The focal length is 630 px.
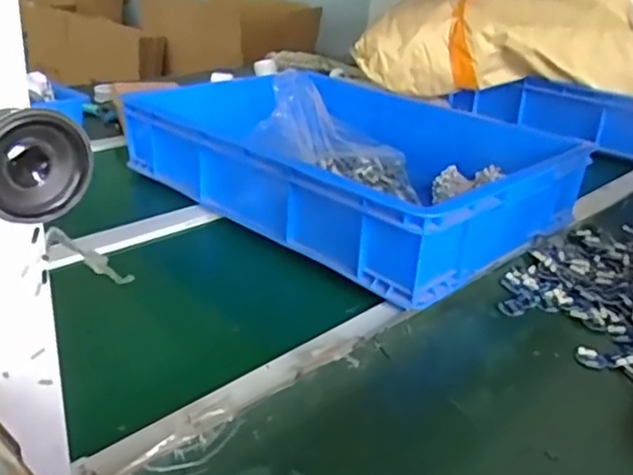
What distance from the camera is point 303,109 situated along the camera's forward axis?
95.7 cm

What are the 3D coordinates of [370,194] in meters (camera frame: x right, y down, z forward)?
(0.058, -0.046, 0.673)

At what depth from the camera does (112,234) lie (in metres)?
0.850

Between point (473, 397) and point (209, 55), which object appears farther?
point (209, 55)

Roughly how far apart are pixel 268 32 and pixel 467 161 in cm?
157.4

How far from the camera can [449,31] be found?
126.3 centimetres

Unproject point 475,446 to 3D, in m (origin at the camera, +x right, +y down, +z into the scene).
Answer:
(0.133, 0.174, 0.524)

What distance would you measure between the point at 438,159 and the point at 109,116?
0.663m

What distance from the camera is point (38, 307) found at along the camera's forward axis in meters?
0.352

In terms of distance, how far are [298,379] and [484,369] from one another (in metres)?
0.188

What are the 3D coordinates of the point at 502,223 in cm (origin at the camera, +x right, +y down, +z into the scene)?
(22.3, -1.7, 75.3)

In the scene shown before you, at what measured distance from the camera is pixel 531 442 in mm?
528

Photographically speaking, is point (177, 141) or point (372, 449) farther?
point (177, 141)

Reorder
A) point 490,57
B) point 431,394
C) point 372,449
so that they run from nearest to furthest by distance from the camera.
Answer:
point 372,449 → point 431,394 → point 490,57

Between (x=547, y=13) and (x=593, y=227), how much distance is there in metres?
0.613

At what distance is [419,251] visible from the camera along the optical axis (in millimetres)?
643

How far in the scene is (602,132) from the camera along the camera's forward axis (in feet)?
4.084

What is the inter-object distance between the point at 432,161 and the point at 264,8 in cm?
155.0

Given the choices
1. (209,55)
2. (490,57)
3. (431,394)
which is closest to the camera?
(431,394)

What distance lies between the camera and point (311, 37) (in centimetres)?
259.5

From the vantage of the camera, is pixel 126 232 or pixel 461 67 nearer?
pixel 126 232

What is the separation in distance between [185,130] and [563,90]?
2.623 feet

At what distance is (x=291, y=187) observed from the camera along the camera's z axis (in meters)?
0.748
